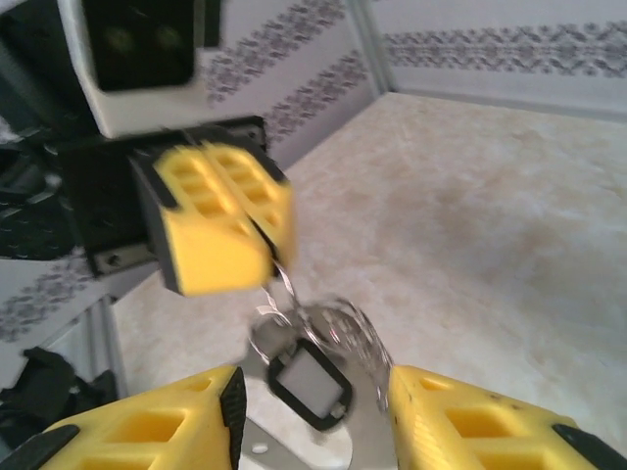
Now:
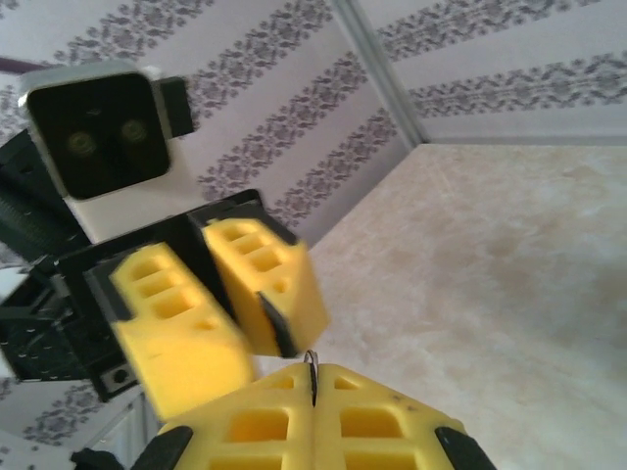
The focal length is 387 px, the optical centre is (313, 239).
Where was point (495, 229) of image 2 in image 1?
[446, 179]
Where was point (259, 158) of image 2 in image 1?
[225, 83]
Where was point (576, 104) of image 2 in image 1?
[536, 71]
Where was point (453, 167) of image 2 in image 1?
[416, 118]
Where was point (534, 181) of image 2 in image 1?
[487, 139]
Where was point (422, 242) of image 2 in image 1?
[378, 185]
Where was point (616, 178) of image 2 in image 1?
[557, 144]
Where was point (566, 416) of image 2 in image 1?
[480, 338]
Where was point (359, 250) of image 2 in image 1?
[317, 188]
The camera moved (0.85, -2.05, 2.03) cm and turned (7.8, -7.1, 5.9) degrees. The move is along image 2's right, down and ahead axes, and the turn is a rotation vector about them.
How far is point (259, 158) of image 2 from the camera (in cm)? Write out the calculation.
In image 1: (225, 83)
Lens distortion: small
Corrected for the turn = (225, 83) rotated by (-7.8, 7.1, -5.9) degrees = (265, 151)
Parallax in y = 151 - 158 = -7 px, too small to triangulate
Depth by eye ~ 73.3 cm
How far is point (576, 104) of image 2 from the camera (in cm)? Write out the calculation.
In image 1: (536, 71)
Lens distortion: small
Corrected for the turn = (536, 71) rotated by (-7.8, 7.1, -5.9) degrees = (573, 95)
Parallax in y = 95 - 104 = -9 px, too small to triangulate
Depth by eye ~ 53.7 cm
